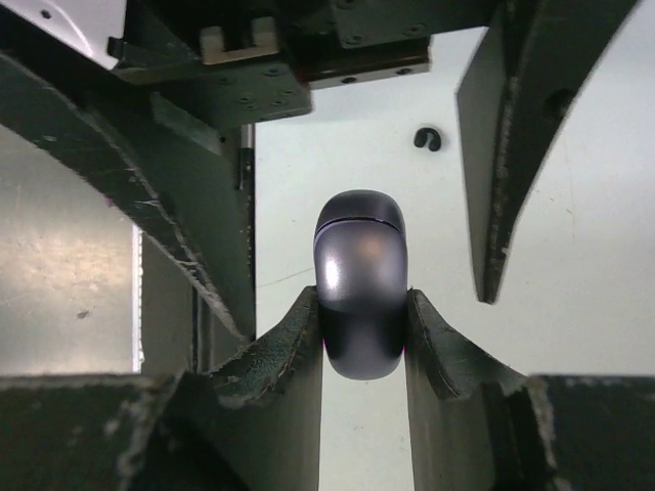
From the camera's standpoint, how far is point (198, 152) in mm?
151

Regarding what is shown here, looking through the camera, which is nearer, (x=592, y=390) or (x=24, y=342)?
(x=592, y=390)

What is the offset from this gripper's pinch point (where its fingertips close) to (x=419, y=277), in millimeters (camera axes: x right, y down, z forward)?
(75, 14, 271)

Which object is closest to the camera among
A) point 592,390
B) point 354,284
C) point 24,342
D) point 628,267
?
point 592,390

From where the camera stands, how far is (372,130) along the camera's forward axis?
1.418ft

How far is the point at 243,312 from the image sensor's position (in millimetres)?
164

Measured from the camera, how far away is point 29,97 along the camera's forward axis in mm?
94

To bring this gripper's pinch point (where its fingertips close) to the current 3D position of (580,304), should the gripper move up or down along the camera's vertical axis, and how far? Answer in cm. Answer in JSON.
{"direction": "down", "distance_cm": 3.7}

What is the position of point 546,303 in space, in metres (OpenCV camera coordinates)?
(0.205, 0.054, 0.394)

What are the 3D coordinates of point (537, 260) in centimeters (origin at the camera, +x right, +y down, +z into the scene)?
(19.8, 1.4, 39.7)

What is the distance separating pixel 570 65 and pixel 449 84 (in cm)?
35.3

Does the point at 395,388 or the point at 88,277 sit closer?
the point at 395,388

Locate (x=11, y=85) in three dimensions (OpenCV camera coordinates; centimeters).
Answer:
(-6.1, -3.1, 9.1)

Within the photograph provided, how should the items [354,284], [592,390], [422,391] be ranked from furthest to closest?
1. [354,284]
2. [422,391]
3. [592,390]

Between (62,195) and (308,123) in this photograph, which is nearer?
(308,123)

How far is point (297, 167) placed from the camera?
1.466 ft

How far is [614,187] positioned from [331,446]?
0.368 metres

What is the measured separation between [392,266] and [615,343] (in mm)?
370

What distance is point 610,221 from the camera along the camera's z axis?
0.384 m

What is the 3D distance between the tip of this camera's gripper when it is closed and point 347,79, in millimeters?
78

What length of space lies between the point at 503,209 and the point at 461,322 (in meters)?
0.308

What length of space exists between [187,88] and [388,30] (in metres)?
0.061

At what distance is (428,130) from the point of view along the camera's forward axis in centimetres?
41.2

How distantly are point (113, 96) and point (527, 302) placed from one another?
38.5cm

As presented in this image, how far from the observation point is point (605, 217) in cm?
38.5

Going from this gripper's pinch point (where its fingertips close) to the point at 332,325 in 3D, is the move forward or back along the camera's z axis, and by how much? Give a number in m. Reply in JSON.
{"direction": "back", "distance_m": 0.024}

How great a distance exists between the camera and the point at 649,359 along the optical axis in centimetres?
37.4
